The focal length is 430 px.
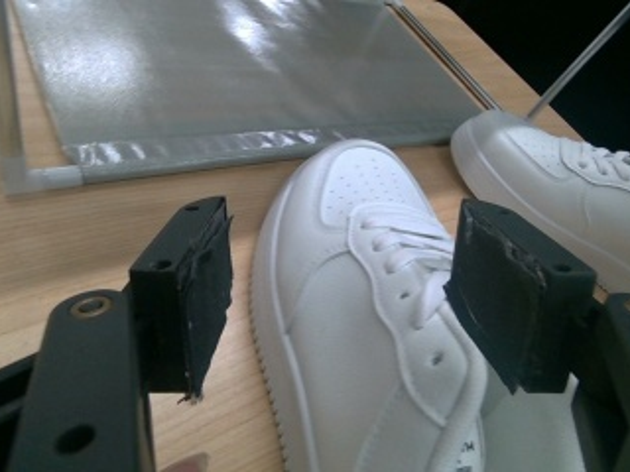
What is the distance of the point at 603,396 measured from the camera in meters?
0.069

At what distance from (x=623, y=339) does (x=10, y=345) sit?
8.09 inches

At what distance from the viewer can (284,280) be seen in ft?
0.659

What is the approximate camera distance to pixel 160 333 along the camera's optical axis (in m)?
0.079

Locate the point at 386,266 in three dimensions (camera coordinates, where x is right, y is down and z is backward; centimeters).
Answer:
(2.9, 1.2, -17.0)

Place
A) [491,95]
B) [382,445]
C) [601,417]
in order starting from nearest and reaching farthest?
[601,417] < [382,445] < [491,95]

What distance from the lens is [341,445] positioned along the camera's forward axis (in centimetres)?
14.3

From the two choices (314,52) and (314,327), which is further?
(314,52)

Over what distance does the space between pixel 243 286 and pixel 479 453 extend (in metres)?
0.136

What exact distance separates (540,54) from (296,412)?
864 millimetres

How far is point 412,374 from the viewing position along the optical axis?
12.8 cm

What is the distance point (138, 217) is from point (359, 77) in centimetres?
27.4

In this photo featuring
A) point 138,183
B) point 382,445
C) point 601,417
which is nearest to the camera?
point 601,417

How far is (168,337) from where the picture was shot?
0.079 metres

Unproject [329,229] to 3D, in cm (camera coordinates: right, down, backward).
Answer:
(0.7, -0.3, -20.1)

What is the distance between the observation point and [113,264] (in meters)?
0.211

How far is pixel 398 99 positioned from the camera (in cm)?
42.3

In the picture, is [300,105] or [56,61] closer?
[56,61]

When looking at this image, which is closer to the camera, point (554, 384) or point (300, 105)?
point (554, 384)

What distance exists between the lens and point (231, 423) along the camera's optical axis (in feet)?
0.622

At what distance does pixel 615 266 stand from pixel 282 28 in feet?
1.169

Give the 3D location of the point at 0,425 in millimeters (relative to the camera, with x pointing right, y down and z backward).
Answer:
(-46, 28, -62)

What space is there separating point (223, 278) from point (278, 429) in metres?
0.115
